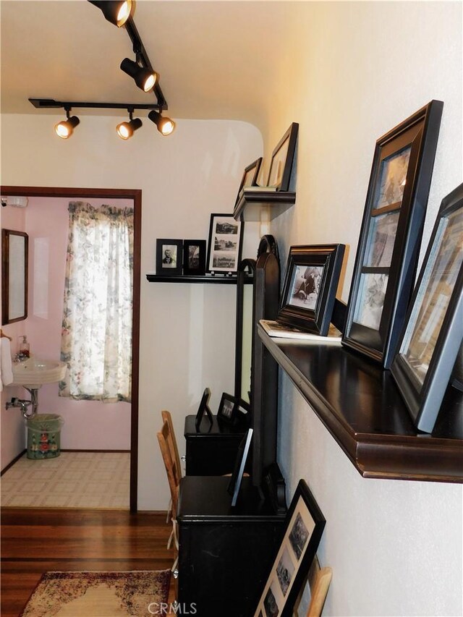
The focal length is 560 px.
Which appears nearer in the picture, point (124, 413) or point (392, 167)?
point (392, 167)

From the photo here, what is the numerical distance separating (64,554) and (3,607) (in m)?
0.51

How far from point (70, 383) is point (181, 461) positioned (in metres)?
1.67

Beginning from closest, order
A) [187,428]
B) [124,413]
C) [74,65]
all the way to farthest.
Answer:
[74,65], [187,428], [124,413]

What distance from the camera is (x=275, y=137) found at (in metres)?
2.84

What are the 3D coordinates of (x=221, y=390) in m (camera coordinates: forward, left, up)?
(3.73, 0.06, -0.54)

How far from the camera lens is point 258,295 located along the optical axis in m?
2.13

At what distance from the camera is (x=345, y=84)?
4.46 feet

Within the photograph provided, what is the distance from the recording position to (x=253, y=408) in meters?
2.20

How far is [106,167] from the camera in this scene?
3.64 meters

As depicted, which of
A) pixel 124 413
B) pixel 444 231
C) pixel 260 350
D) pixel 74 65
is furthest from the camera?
pixel 124 413

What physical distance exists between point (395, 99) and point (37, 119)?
3.10 meters

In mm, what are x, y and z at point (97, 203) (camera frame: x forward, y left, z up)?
(4977, 1183, 924)

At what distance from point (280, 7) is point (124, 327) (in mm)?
3413

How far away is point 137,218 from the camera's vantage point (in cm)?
364

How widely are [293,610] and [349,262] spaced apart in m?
0.98

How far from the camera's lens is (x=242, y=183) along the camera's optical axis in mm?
3115

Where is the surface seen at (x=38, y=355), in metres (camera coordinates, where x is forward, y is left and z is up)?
(5.07, 1.73, -0.42)

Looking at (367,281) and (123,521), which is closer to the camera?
(367,281)

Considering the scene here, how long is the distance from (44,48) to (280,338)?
200cm

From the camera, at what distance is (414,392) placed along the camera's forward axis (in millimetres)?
601

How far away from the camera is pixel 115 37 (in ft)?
7.61

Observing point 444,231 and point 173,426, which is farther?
point 173,426
